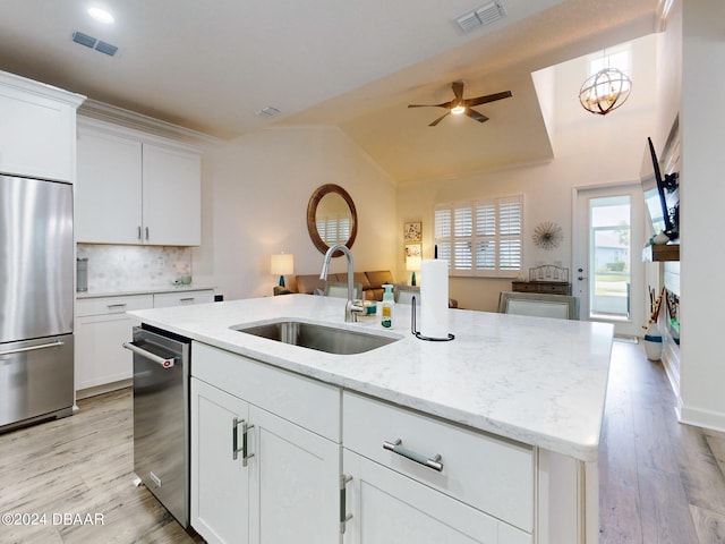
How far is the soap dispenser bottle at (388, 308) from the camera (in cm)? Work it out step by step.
Endpoints: (389, 283), (386, 327)
Physical span ≈ 19.0 cm
Span in the image = √((389 − 386)² + (327 − 283)²) = 44 px
Focal length ≈ 350 px
Distance = focal length × physical span ÷ span in the image = 350 × 19.0 ÷ 44 = 151.1 cm
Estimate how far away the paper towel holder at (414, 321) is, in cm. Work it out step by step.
Endpoints: (411, 298), (454, 339)
Physical span ≈ 23.0 cm
Span in the image = √((454 − 411)² + (339 − 298)²) = 59 px
Distance = focal length × physical span ÷ span in the image = 350 × 23.0 ÷ 59 = 136.4 cm
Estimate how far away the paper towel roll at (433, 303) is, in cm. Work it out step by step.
Endpoints: (434, 258), (434, 339)
Physical span ≈ 28.9 cm
Span in the image = 339 − 258 = 81 px
Distance = focal length × physical span ÷ span in the image = 350 × 28.9 ÷ 81 = 124.9 cm
